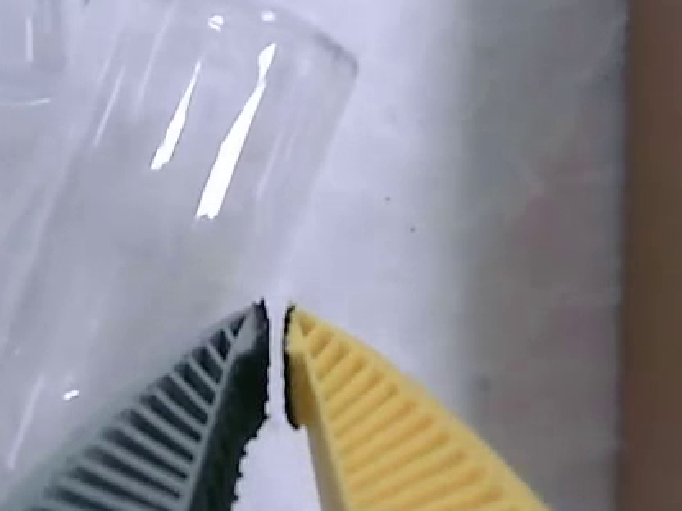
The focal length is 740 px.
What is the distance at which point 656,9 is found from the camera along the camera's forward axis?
137mm

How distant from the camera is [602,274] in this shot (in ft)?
0.500

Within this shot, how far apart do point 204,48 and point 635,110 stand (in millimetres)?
87

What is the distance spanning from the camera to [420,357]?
6.02 inches

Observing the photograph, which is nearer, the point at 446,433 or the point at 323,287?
the point at 446,433

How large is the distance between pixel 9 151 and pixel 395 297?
0.274ft

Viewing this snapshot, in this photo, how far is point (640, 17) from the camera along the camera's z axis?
145mm

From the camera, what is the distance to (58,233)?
5.85 inches

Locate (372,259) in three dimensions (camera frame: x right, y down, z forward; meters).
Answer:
(0.007, 0.001, 0.151)

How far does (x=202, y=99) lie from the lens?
14.7 cm

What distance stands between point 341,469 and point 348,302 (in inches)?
2.20

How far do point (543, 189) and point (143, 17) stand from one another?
8.8 centimetres

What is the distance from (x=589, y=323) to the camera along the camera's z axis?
0.502 feet

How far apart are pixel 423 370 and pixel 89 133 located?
83mm

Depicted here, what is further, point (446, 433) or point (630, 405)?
point (630, 405)

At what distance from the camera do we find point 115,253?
149mm

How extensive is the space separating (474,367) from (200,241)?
0.061 m

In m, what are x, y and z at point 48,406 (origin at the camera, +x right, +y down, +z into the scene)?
(-0.060, 0.031, 0.152)

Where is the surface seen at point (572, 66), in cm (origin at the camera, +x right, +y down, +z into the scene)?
(4.7, -3.8, 14.9)

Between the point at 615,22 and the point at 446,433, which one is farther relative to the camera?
the point at 615,22

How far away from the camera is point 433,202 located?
0.150 meters
